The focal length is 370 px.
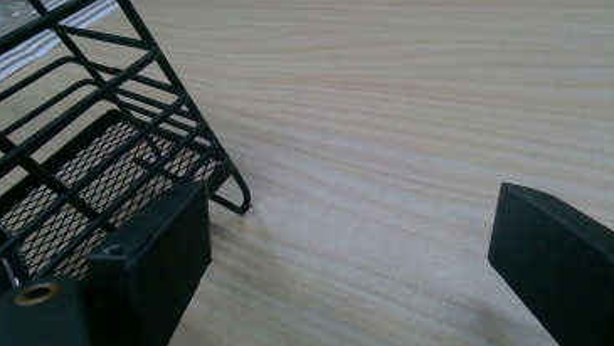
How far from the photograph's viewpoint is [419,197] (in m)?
0.139

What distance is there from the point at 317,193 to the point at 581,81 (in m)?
0.126

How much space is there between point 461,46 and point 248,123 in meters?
0.122

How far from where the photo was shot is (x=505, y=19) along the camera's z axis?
20.2 centimetres

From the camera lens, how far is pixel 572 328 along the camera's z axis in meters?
0.067

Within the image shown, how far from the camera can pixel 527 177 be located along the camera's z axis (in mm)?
133

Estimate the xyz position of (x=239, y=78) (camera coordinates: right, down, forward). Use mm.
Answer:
(-42, -59, 229)

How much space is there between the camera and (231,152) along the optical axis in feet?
0.601

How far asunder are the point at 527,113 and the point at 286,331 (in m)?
0.131

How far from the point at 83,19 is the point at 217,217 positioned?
1.146ft

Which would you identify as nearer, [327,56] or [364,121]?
[364,121]

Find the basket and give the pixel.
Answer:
(84, 98)

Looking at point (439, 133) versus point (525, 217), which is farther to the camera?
point (439, 133)

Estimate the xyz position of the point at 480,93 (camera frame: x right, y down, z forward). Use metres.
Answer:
(0.081, -0.037, 0.168)

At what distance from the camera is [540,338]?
99 mm

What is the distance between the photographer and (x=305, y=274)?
0.425 ft

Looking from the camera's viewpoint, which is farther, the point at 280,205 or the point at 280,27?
the point at 280,27

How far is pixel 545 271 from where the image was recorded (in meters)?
0.074
